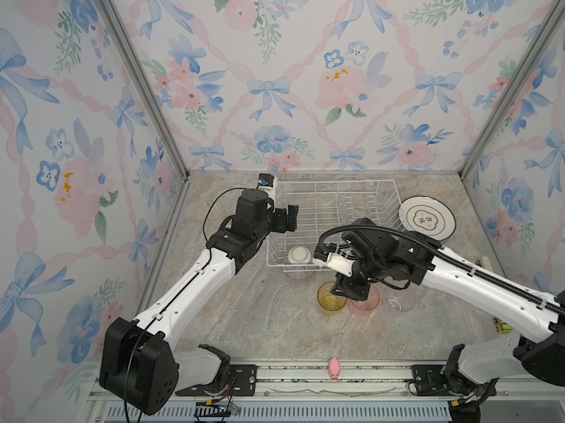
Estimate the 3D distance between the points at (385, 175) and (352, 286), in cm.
70.5
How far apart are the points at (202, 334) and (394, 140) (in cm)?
94.3
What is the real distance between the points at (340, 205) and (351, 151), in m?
0.230
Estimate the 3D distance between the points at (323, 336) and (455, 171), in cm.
90.7
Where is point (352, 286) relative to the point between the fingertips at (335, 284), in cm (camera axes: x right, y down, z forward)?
2.7, -2.4, -10.1
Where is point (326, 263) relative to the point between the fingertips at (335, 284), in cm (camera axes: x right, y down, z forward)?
-2.9, -7.0, -8.6
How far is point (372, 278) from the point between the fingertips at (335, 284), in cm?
15.1
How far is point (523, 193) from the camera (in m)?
0.930
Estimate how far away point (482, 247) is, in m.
1.012
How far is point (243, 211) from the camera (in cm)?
59.9
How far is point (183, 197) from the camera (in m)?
1.177
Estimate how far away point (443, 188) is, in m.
1.183
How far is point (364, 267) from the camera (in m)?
0.599
